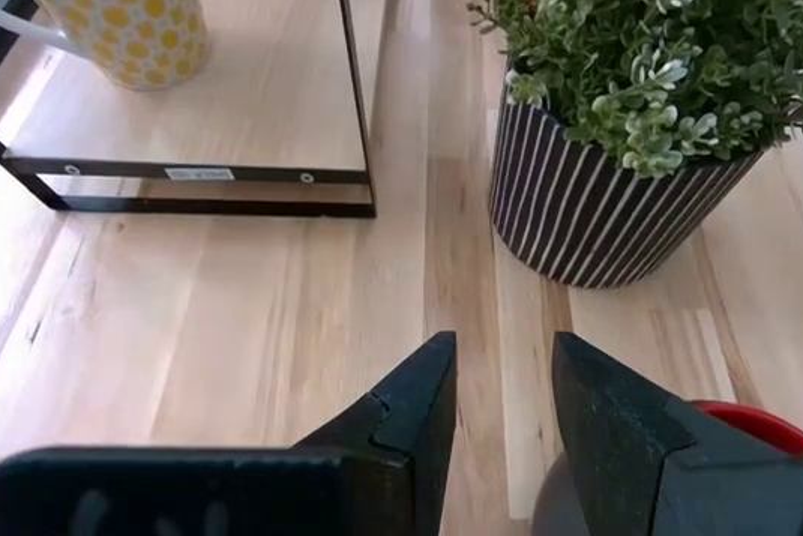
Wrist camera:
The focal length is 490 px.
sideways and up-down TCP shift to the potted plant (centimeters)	right: 5 and up: 6
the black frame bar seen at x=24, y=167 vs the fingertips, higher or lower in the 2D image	higher
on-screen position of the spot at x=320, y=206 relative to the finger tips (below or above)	above
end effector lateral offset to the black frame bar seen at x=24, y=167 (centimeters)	left: 26
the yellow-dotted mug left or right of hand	left
